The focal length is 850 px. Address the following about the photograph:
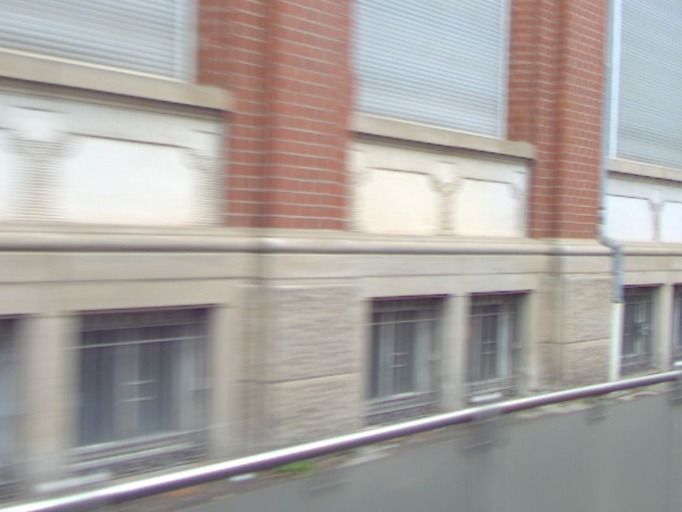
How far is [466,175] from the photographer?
734cm

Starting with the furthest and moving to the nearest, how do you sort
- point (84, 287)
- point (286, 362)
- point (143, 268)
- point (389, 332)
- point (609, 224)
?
point (609, 224) > point (389, 332) > point (286, 362) > point (143, 268) > point (84, 287)

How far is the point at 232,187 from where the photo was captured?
5.24 m

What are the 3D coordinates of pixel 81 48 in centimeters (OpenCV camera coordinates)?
(-146, -113, 463)

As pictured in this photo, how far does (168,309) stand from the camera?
4.93m

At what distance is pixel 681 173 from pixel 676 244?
858 mm

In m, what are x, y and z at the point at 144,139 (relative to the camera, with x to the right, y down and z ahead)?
(-1.14, -0.65, 4.82)

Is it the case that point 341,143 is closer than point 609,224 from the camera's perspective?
Yes

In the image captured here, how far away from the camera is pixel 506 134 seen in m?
7.61

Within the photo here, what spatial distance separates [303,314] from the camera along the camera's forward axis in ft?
17.6

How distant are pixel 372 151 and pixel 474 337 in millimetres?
1955

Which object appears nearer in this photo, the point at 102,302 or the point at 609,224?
the point at 102,302

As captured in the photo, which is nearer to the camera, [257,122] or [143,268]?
[143,268]

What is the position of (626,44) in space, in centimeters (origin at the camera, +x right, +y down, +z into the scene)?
(305, -223, 995)

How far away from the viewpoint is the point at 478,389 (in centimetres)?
748

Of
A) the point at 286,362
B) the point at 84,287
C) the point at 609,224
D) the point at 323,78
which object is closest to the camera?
the point at 84,287

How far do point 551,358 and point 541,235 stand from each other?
3.50 feet

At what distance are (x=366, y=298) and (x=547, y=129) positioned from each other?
2997mm

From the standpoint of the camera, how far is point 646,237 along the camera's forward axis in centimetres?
994

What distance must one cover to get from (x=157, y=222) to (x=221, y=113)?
0.81 metres

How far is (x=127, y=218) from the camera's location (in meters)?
4.73

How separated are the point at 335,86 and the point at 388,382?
2.31m

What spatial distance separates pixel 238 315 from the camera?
16.9ft
